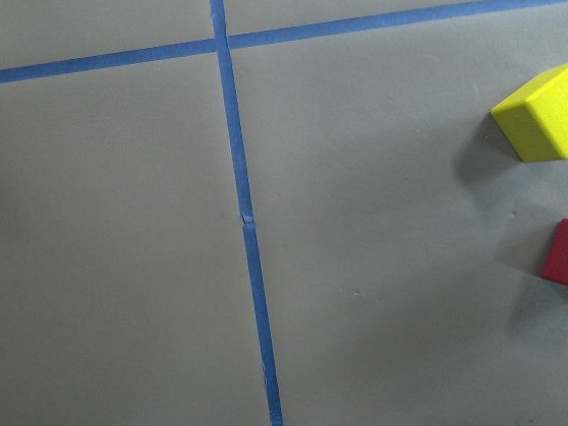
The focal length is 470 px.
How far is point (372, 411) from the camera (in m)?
0.381
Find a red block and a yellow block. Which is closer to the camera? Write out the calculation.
Red block: at (551, 271), depth ~ 36.4 cm
Yellow block: at (532, 116), depth ~ 31.7 cm
Compare the depths: 31.7 < 36.4
Closer: yellow block
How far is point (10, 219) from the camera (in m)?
0.362
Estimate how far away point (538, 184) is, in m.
0.366
